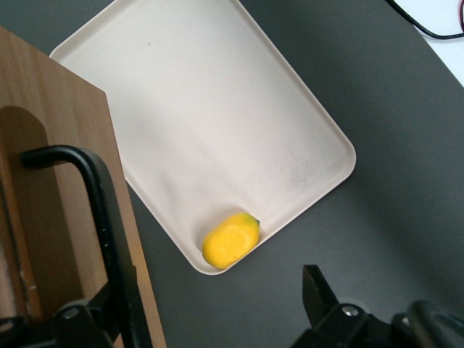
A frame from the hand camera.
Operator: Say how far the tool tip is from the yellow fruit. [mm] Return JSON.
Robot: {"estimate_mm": 189}
